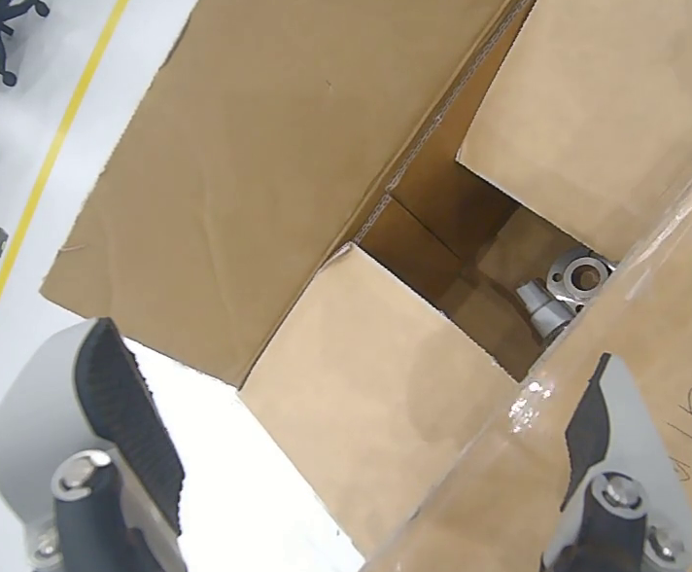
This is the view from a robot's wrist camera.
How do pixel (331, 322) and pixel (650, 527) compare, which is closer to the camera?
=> pixel (650, 527)
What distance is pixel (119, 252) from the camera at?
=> approx. 24cm
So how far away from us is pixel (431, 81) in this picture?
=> approx. 25cm
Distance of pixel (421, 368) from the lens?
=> approx. 23cm
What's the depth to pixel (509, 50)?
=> approx. 25cm
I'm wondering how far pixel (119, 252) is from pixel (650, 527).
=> approx. 25cm
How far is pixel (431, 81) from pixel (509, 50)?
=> approx. 4cm
